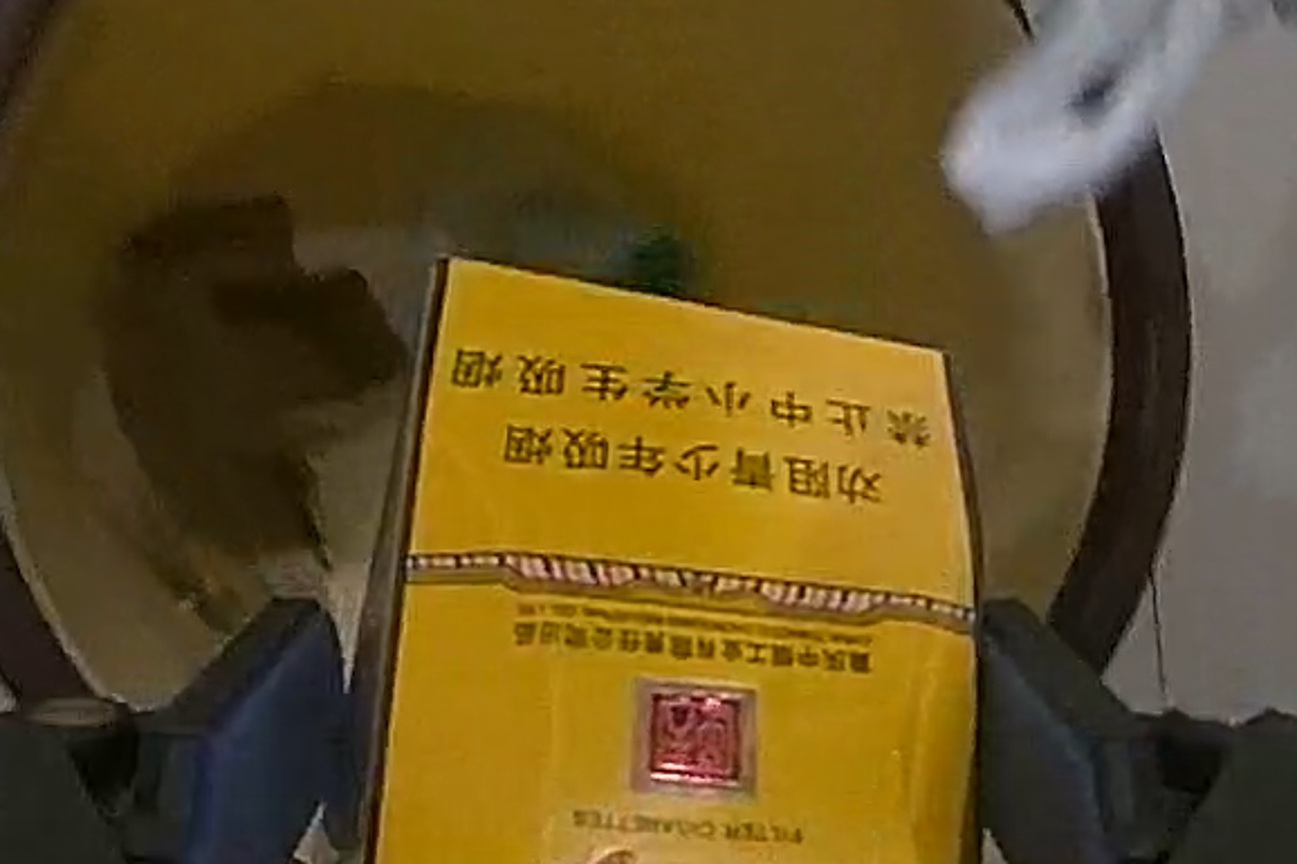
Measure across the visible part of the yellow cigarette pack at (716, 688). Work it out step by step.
True size ~ 5.0 cm
Edges: (385, 677), (974, 698)
Size in pixels = sqrt((974 - 385)**2 + (698 - 677)**2) = 589 px
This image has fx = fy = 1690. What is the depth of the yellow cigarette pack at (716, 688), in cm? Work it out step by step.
Depth = focal length * true size / size in pixels = 1690 * 5.0 / 589 = 14.3 cm
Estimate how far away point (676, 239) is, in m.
0.538
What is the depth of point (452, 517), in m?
0.144
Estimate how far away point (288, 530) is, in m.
0.524
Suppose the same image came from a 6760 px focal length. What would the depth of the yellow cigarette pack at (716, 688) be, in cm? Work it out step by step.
Depth = focal length * true size / size in pixels = 6760 * 5.0 / 589 = 57.4 cm
